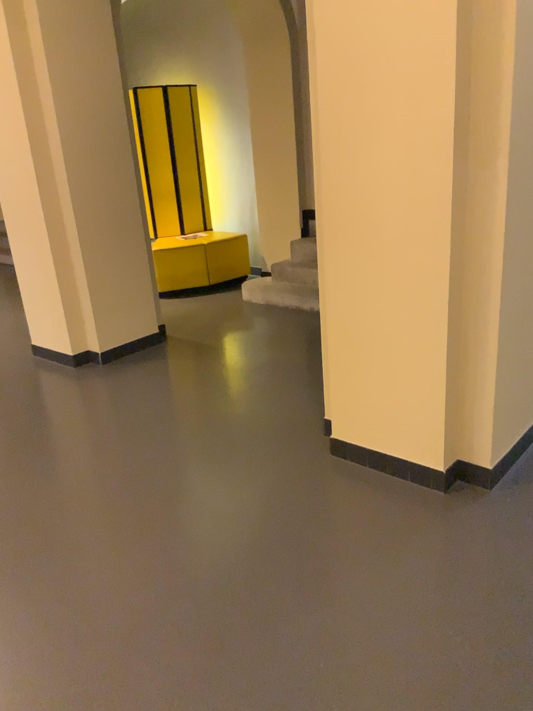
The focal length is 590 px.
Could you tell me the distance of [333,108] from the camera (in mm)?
2182

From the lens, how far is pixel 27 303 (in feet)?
13.9

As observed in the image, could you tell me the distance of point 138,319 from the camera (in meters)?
4.33

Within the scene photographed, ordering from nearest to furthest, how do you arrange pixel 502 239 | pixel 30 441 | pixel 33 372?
pixel 502 239 < pixel 30 441 < pixel 33 372

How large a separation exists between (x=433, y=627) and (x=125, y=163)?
11.0 feet

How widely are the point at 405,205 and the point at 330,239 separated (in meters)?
0.34

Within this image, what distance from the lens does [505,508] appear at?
7.40ft

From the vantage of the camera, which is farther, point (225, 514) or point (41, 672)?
point (225, 514)

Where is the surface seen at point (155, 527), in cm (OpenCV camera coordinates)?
(-43, 70, 231)

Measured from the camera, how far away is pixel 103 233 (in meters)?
3.98

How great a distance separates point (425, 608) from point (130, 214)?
10.4 feet

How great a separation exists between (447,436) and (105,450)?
64.3 inches

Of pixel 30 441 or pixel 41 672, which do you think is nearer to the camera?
pixel 41 672

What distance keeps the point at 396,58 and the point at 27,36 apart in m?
2.47

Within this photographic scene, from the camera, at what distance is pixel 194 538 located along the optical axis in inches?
87.5

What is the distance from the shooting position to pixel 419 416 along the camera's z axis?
2.35m

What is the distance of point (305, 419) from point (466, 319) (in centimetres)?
114

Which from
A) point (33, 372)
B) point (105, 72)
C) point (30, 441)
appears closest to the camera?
point (30, 441)

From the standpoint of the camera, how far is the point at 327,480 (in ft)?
8.32

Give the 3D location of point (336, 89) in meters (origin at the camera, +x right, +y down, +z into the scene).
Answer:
(0.26, -0.94, 2.15)

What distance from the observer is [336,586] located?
1.93 metres

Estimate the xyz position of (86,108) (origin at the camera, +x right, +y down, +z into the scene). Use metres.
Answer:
(-1.12, -1.50, 3.71)

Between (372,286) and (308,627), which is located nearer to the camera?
(308,627)
